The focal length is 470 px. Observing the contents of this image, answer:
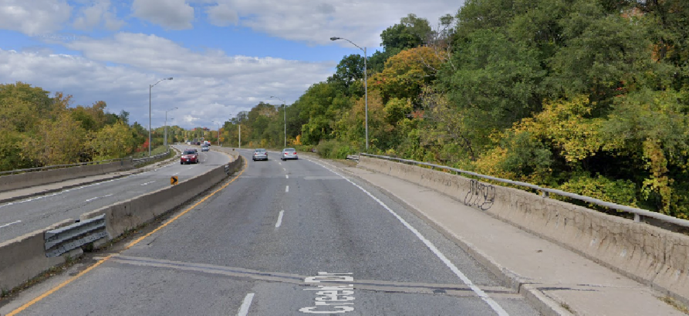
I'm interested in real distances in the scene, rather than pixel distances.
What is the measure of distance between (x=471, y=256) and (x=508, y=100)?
18.3 metres

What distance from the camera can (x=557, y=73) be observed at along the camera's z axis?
25469mm

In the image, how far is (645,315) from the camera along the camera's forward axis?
5441 millimetres

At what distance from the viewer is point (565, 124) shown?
22.1 metres

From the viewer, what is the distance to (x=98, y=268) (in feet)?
27.5

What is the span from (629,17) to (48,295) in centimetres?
2728

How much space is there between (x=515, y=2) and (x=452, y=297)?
103 feet

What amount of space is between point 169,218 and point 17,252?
23.2ft

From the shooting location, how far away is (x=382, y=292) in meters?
6.86

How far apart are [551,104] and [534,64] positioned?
2933 mm

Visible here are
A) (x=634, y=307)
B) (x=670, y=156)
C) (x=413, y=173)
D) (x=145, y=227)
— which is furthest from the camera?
(x=413, y=173)

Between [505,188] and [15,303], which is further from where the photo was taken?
[505,188]

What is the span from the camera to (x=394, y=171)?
2903 centimetres

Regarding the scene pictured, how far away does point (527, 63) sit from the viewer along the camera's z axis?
26047 mm

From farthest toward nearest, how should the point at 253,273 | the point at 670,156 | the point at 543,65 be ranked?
the point at 543,65
the point at 670,156
the point at 253,273

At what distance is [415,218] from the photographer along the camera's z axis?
1397 centimetres

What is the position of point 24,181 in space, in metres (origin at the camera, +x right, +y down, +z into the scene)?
(-17.25, 1.29, 25.41)

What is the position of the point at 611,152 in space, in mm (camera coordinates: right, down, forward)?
(12114, -247, 21328)

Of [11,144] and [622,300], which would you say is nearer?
[622,300]

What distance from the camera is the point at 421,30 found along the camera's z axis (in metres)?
65.5

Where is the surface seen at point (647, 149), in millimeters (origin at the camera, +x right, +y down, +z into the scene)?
(12323, -361, 19109)

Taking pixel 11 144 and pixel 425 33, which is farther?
pixel 425 33

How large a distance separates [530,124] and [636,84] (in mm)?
5015
